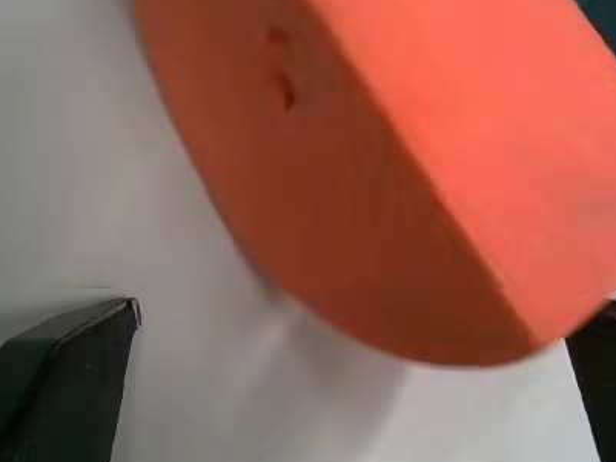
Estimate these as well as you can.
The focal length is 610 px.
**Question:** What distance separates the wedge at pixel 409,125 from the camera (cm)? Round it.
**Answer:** 6 centimeters.

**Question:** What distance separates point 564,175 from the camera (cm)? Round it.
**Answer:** 7 centimeters.

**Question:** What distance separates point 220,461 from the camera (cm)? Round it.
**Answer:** 11 centimeters.

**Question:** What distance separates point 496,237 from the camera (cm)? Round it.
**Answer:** 6 centimeters.

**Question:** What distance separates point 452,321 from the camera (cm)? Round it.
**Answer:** 7 centimeters.

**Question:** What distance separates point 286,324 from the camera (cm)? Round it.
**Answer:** 12 centimeters.

